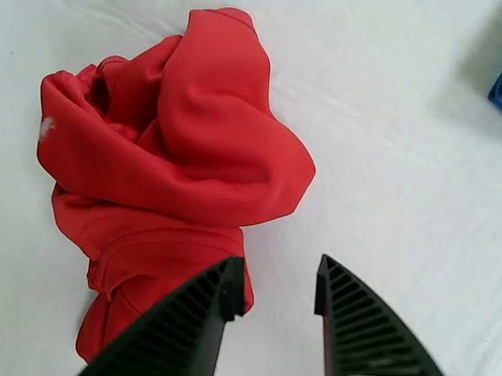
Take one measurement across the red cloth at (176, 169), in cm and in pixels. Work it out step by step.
Physical size: about 14.4 cm
Opposite edges: (57, 223), (280, 123)
Apparent size = sqrt((280 - 57)^2 + (223 - 123)^2) = 244 px
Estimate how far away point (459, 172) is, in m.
0.229
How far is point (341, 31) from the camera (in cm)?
23.4
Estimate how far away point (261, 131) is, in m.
0.204
